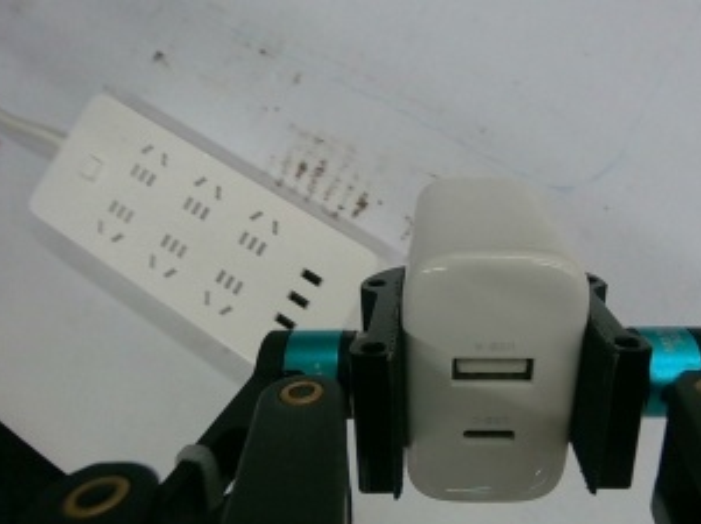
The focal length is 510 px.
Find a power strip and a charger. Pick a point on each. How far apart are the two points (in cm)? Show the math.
Power strip: at (152, 201), depth ~ 29.5 cm
Charger: at (497, 296), depth ~ 8.3 cm
Gap across the image ~ 17.8 cm
Depth gap = 29.5 - 8.3 = 21.2 cm
Straight-line distance = sqrt(gap across the image**2 + depth gap**2) = sqrt(17.8**2 + 21.2**2) = 27.7 cm
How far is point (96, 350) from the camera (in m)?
0.321
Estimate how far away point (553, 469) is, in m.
0.097
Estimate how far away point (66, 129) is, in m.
0.344
